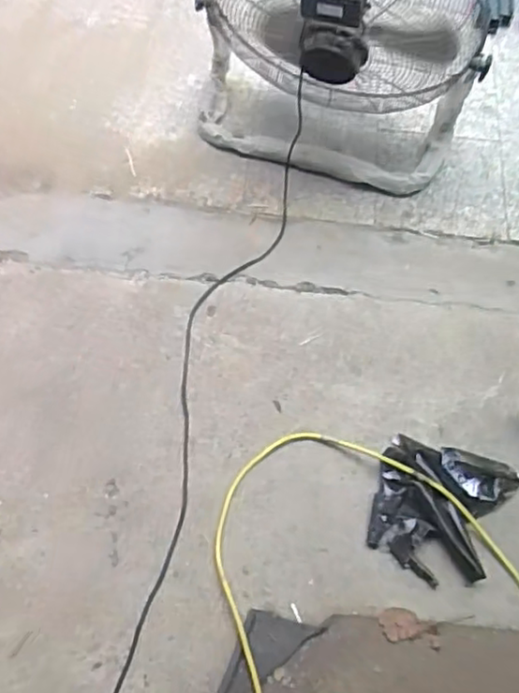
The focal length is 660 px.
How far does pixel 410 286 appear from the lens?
53.09 inches

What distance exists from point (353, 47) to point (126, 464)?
0.884 m

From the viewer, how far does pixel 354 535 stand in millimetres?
1104

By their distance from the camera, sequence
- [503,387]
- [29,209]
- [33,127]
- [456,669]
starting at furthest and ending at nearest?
[33,127] → [29,209] → [503,387] → [456,669]

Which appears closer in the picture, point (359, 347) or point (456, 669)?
point (456, 669)

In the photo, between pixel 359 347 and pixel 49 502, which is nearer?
pixel 49 502

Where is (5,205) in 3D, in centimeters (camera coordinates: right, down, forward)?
(-54.8, -30.4, 141.6)

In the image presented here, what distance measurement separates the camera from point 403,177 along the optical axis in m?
1.544

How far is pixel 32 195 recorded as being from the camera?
4.693 ft

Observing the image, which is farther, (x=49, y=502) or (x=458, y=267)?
(x=458, y=267)

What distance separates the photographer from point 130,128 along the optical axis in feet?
5.144

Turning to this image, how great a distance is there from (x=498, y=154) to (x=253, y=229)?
0.660m

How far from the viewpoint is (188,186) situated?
1.512m

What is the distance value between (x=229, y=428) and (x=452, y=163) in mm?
869

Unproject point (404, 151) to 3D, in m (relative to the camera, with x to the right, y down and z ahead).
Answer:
(0.347, -0.469, 1.590)

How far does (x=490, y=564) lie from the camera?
1094 mm

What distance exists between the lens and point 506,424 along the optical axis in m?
1.215

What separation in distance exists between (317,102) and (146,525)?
1041mm

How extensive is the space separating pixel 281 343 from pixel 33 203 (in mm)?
628

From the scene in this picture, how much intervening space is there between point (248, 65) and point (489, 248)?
2.288 feet

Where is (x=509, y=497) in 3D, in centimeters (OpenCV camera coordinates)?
(42.2, 25.5, 113.9)

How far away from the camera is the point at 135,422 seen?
3.852ft

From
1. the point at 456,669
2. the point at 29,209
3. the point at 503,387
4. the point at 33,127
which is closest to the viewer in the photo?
the point at 456,669
